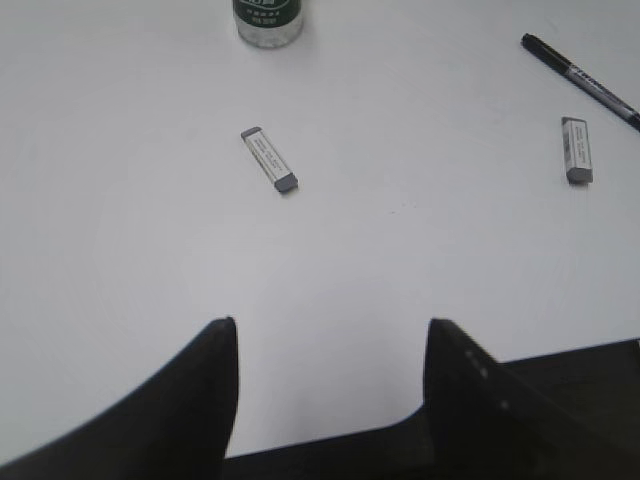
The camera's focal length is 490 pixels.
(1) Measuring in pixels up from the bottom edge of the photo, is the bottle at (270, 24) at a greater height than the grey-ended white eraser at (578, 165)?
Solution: yes
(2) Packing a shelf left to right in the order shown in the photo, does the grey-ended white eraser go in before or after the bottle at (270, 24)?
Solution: after
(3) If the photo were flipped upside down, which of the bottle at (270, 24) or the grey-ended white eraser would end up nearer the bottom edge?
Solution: the bottle
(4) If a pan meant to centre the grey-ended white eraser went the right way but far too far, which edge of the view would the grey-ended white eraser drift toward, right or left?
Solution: left
